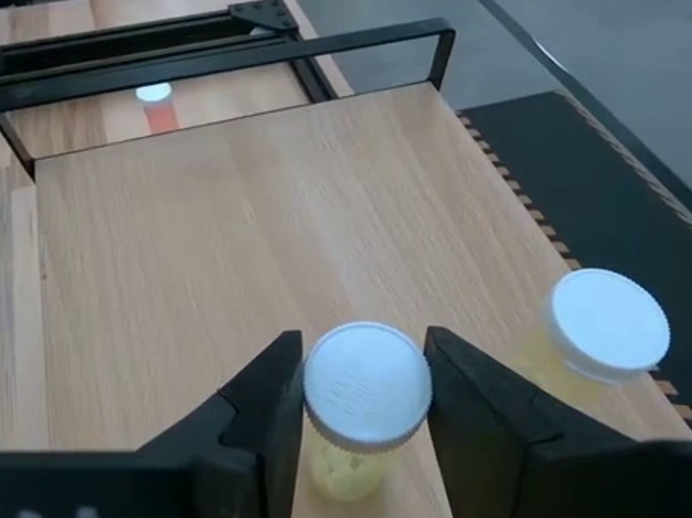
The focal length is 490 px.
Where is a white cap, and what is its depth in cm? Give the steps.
Pixel: (368, 372)
Endpoints: (367, 322), (367, 451)
Apparent span = 451 - 322 = 129 px
True span ≈ 2.7 cm
Distance from the camera = focal length · true span / apparent span = 490 · 2.7 / 129 = 10.3 cm
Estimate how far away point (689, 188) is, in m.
1.721
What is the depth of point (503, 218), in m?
0.207
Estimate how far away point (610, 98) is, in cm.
199.5
